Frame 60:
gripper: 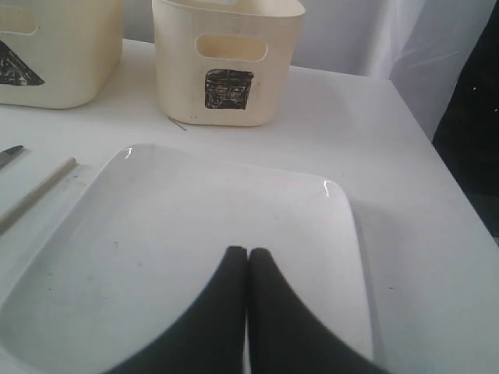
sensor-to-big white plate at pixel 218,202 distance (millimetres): 378
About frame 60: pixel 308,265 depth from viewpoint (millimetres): 325
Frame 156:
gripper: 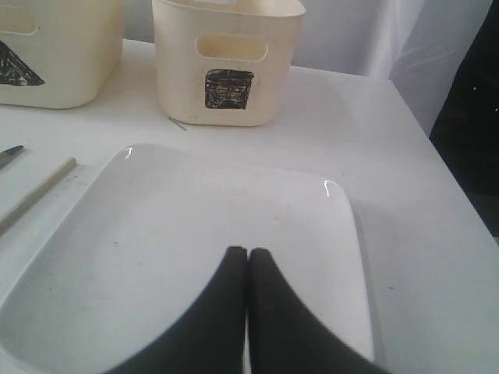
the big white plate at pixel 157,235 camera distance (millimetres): 333
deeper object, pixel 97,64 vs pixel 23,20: pixel 97,64
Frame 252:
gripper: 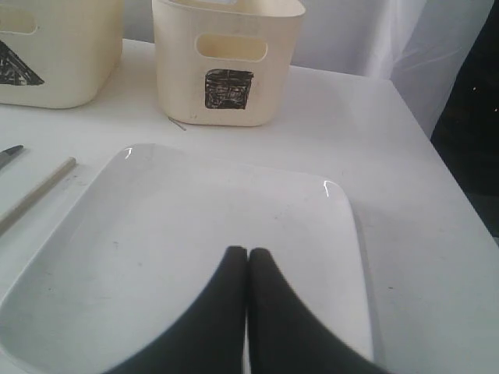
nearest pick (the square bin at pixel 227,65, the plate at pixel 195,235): plate
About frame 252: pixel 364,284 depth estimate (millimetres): 297
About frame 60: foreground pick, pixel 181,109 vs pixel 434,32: pixel 181,109
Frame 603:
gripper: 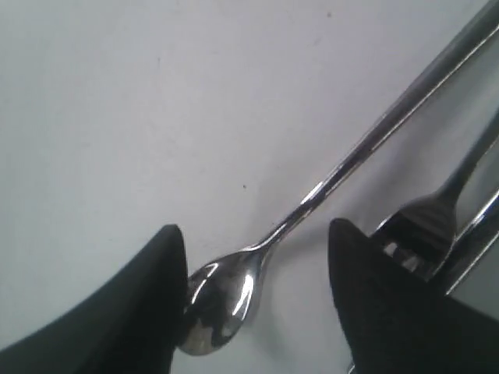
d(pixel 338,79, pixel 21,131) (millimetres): 151
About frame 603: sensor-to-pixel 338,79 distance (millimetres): 147
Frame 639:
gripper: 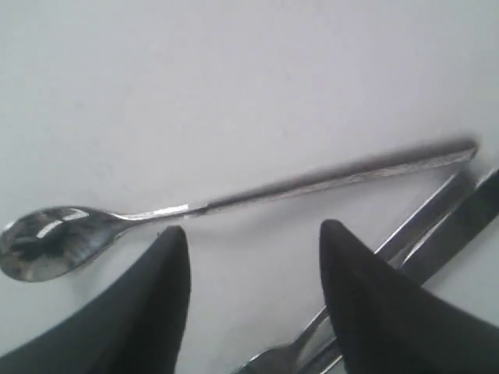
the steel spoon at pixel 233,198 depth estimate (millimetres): 170
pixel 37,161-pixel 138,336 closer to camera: pixel 138,336
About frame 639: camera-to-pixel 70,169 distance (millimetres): 168
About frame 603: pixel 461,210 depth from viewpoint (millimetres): 137
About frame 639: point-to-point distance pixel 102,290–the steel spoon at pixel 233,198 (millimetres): 70
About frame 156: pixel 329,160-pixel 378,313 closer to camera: pixel 378,313
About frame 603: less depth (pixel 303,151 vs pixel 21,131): pixel 303,151
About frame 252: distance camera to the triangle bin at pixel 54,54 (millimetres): 429
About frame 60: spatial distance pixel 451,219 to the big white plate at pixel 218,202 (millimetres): 243
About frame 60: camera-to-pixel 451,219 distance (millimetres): 405
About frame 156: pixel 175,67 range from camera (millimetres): 438
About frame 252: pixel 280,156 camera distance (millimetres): 466
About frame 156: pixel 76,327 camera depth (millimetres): 257
